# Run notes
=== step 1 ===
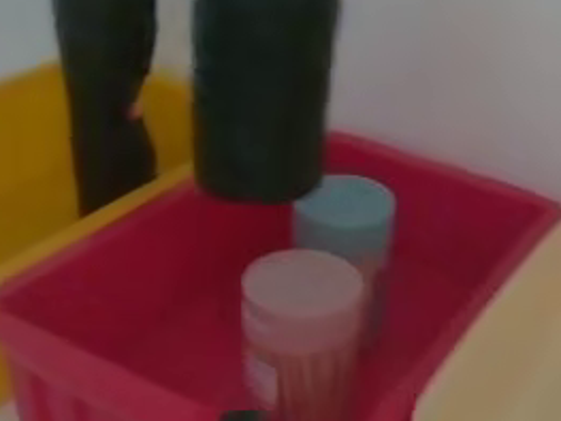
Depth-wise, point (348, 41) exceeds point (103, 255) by 9.0 centimeters.
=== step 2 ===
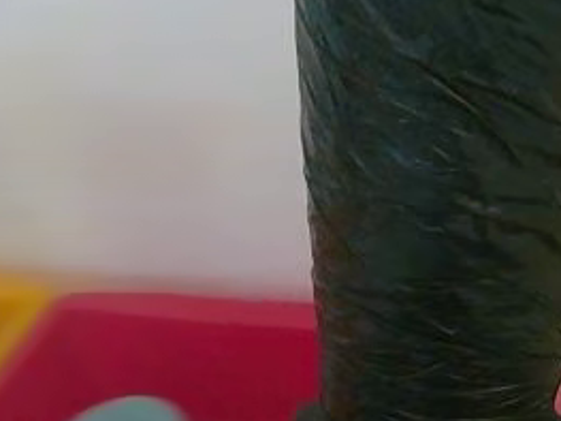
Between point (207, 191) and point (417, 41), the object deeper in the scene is point (207, 191).
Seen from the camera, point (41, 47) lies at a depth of 40.5 centimeters.
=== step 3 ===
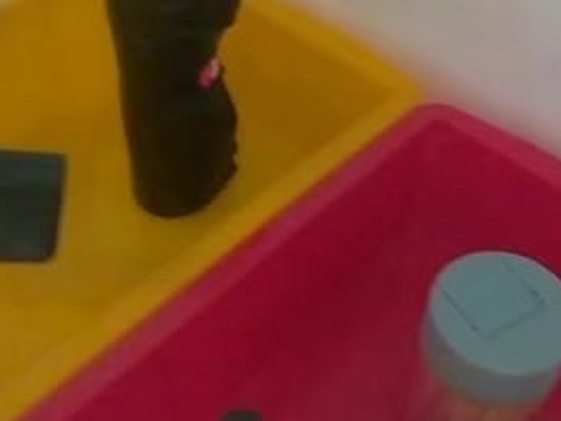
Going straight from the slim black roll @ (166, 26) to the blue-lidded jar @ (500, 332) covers 16.7 centimeters.
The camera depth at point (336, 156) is 35.8 centimeters.
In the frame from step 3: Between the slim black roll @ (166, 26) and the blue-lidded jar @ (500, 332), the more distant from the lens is the slim black roll.
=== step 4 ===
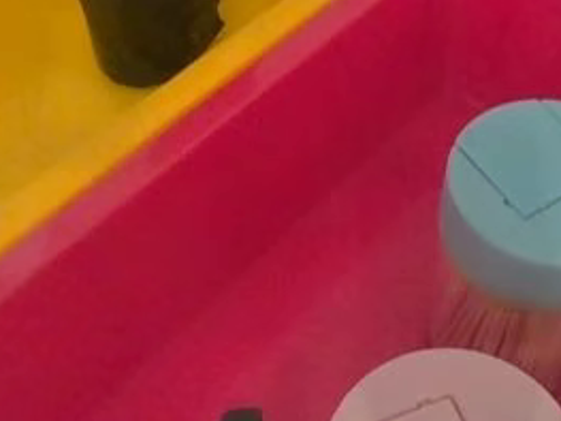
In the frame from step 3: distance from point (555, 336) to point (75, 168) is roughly 26.2 centimeters
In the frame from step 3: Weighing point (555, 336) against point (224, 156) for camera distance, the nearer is point (555, 336).
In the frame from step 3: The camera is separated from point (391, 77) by 39.3 centimeters.
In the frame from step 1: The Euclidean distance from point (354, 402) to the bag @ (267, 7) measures 19.9 centimeters.
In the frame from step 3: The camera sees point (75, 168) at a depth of 43.2 centimeters.
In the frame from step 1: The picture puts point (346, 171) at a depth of 52.3 centimeters.
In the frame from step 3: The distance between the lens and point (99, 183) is 42.5 centimeters.
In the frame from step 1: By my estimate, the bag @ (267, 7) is 29.1 centimeters from the camera.
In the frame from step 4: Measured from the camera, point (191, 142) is 24.4 centimeters away.
